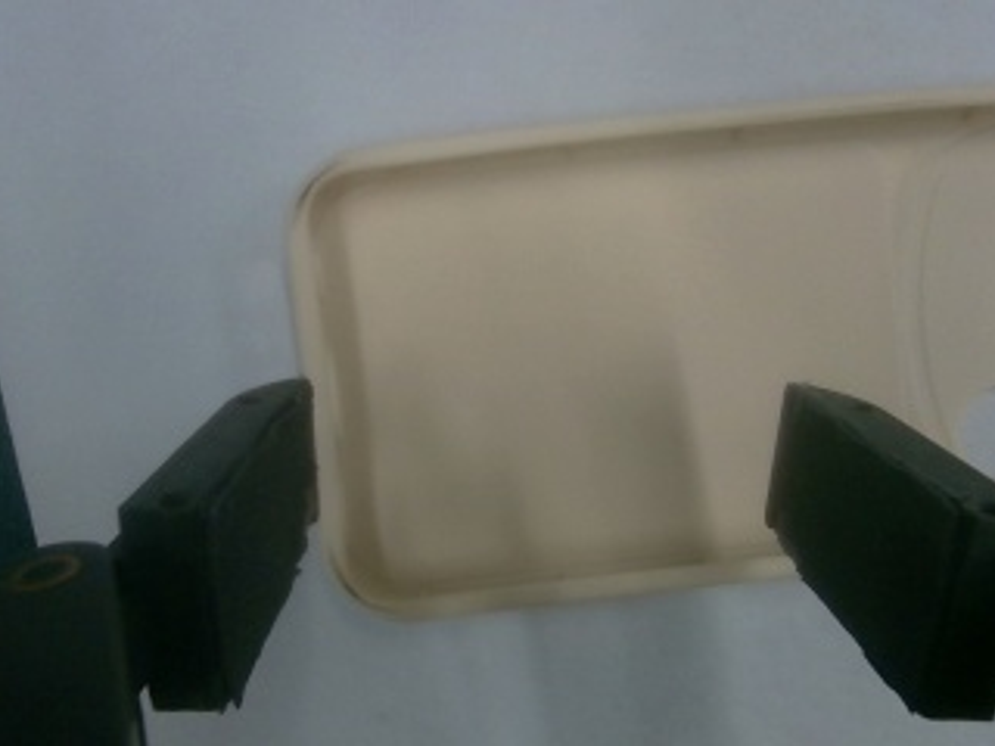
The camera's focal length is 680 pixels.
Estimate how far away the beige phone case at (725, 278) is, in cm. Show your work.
True size ≈ 8.8 cm
Opposite edges: (707, 117), (760, 577)
Size in pixels = sqrt((760 - 707)^2 + (577 - 117)^2) = 463 px
Distance from the camera = focal length * true size / size in pixels = 680 * 8.8 / 463 = 12.9 cm
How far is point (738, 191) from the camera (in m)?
0.13
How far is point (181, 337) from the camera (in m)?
0.12
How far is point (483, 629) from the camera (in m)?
0.13
